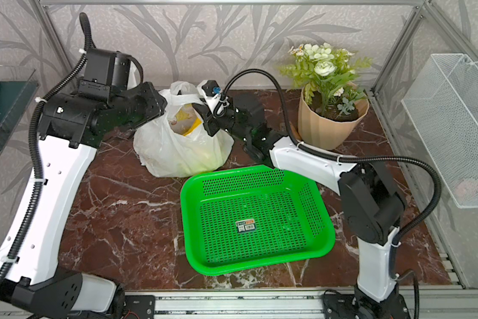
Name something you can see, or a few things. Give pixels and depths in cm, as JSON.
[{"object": "artificial white flower plant", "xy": [325, 73], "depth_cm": 85.7}]
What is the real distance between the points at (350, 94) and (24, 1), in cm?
102.7
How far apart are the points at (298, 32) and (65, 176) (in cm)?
91.2
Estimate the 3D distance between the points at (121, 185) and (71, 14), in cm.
57.4
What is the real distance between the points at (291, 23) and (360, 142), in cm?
47.1
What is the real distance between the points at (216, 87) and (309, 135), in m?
0.416
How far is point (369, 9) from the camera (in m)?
1.018
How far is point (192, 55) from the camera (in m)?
1.154
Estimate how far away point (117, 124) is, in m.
0.528
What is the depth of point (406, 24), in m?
1.043
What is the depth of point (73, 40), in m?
1.094
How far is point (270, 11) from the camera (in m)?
1.023
